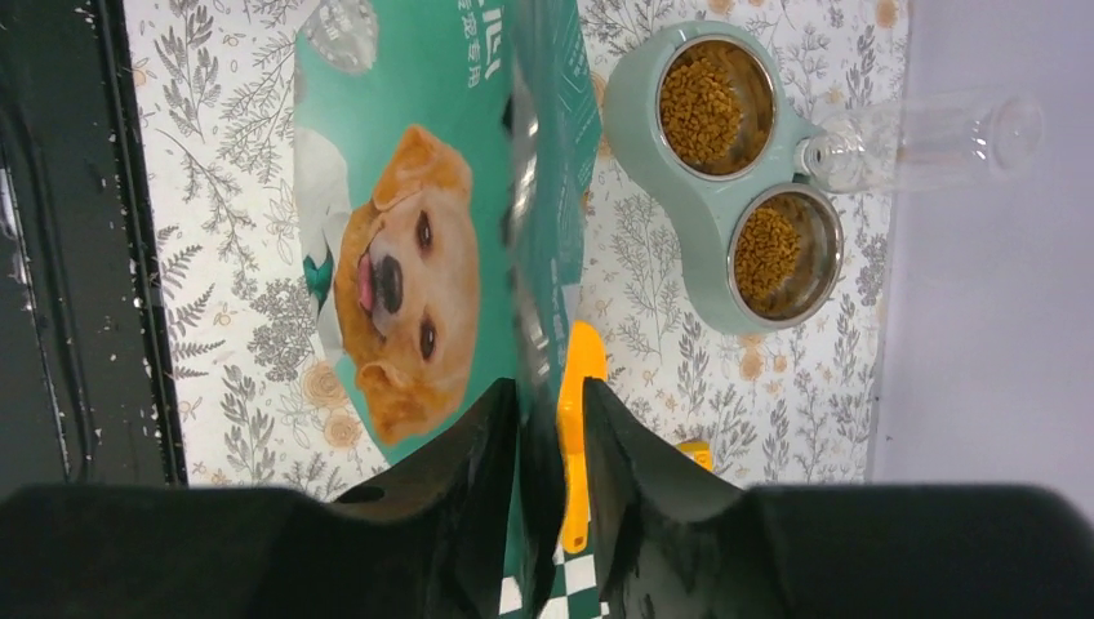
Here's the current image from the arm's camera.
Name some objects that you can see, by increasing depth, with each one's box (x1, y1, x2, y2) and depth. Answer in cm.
clear plastic bottle: [796, 89, 1044, 193], 35.5 cm
green double pet bowl: [604, 22, 844, 334], 48.2 cm
brown pet kibble: [659, 41, 742, 166], 48.8 cm
brown pet kibble: [734, 196, 802, 311], 53.9 cm

